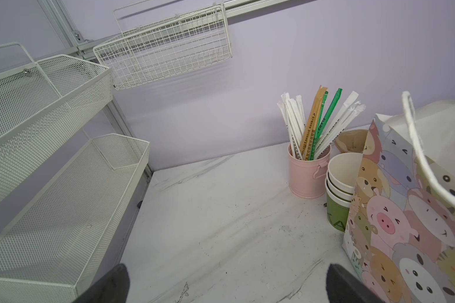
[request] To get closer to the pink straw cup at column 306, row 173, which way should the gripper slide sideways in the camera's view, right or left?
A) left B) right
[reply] B) right
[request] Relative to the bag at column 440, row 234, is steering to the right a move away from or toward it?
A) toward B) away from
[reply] A) toward
